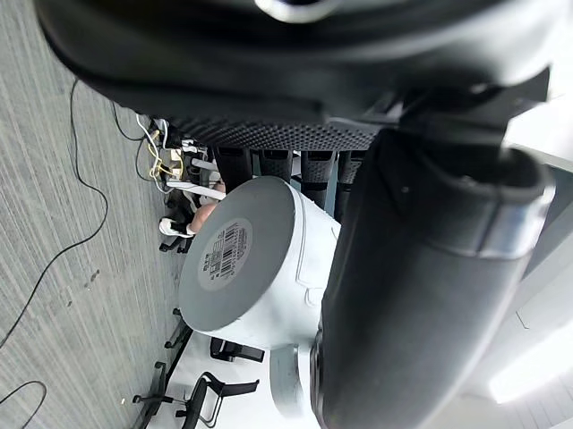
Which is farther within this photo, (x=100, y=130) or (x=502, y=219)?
(x=100, y=130)

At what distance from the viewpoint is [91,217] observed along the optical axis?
1165mm

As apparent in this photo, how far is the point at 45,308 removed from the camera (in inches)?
40.46

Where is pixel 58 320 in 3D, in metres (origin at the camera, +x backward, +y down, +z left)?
(-1.110, 0.391, 1.013)

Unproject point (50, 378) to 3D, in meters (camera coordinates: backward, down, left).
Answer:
(-1.129, 0.655, 1.078)

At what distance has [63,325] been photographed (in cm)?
114.1

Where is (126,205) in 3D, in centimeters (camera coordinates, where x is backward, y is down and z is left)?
(-139.6, -11.7, 90.4)

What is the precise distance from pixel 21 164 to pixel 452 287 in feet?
3.883

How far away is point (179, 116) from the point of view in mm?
61

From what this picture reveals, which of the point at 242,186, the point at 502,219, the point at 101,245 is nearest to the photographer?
the point at 502,219

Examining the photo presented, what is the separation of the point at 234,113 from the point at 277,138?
37 mm

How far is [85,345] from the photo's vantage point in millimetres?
1317

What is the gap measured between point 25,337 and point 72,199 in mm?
538

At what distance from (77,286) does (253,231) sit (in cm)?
147.0

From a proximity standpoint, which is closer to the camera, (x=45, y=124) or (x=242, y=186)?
(x=242, y=186)

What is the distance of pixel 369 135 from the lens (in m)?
0.079

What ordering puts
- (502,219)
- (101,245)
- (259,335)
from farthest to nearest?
(101,245)
(259,335)
(502,219)

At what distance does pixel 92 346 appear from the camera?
1377mm

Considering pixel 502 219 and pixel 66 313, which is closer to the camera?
pixel 502 219

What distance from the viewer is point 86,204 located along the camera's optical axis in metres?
1.116

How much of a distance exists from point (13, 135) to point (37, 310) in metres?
0.648

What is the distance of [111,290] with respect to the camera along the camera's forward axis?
4.720 ft

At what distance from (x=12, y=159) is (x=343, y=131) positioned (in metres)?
1.124
